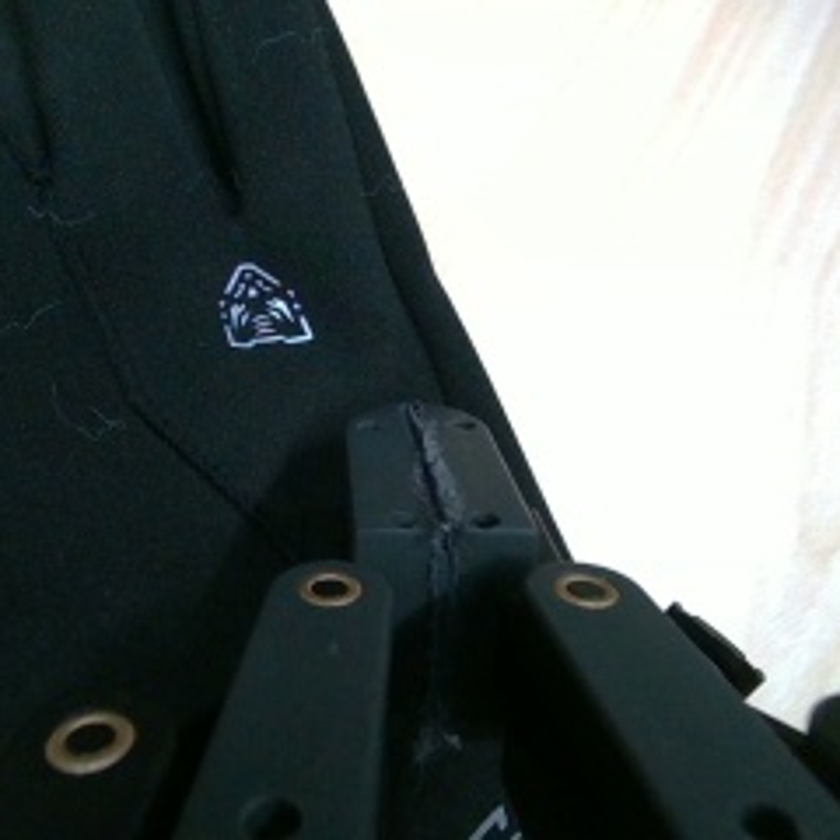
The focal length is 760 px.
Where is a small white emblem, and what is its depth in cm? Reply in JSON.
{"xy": [264, 316], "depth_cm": 11.6}
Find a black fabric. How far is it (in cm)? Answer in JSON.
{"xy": [50, 257], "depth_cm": 11.0}
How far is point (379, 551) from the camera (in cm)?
7.9
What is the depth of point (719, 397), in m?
0.151
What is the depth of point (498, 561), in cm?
8.0
